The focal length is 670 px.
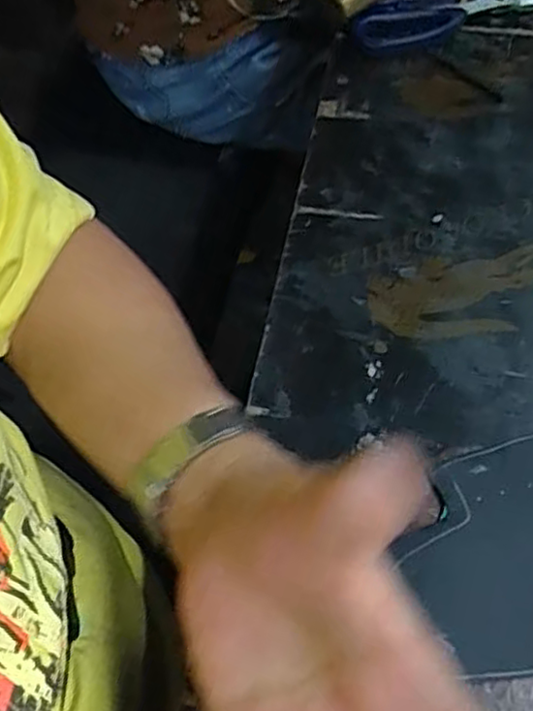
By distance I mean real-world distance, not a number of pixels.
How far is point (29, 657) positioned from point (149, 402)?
10.0 centimetres

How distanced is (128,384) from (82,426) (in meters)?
0.033

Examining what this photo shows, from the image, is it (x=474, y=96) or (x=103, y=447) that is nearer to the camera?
(x=103, y=447)

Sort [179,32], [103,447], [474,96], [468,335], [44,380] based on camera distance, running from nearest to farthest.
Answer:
[103,447], [44,380], [468,335], [474,96], [179,32]

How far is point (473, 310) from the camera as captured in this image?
36.0 centimetres

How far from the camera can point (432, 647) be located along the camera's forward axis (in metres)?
0.176

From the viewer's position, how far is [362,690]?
0.583 ft

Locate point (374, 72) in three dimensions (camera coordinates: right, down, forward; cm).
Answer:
(7.4, -19.2, 46.5)

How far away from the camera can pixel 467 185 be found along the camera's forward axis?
1.306 ft

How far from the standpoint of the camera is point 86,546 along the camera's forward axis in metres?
0.337

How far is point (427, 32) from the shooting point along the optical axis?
46.0 centimetres

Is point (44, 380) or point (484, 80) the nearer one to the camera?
point (44, 380)

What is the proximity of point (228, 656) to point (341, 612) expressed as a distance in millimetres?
49

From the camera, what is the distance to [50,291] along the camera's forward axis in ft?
1.025

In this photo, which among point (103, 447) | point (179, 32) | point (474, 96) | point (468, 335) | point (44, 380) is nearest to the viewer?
point (103, 447)

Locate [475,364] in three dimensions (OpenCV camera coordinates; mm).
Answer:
(106, 4, 338)

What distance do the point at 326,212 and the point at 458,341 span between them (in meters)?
0.113

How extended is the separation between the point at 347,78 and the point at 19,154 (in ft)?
0.850

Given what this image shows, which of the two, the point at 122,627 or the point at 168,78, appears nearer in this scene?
the point at 122,627

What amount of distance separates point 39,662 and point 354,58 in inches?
16.32

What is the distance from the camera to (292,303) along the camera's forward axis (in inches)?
14.64

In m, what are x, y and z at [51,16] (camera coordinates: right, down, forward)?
(-0.453, -0.714, 1.477)

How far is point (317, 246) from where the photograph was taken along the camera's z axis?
0.389 m
